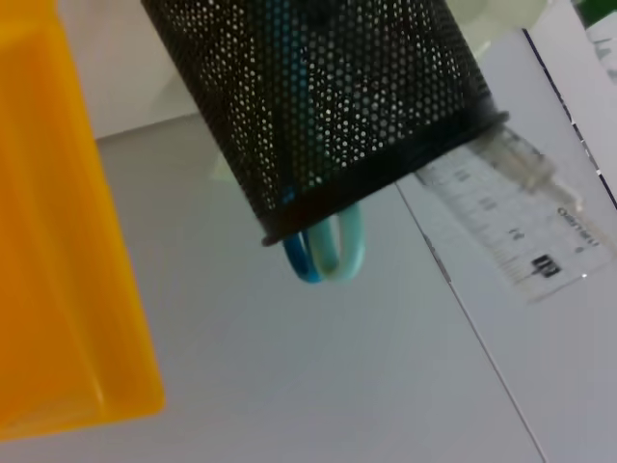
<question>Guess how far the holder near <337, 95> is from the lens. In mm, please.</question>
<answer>Maybe 145mm.</answer>
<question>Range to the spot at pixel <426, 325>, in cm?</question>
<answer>Somewhere near 48.2cm.</answer>
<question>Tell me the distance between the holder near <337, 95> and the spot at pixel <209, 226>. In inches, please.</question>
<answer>I'd say 10.3in.</answer>
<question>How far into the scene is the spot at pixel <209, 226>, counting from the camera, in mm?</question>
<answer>Looks like 394mm.</answer>
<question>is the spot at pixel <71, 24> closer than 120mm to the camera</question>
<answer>No.</answer>
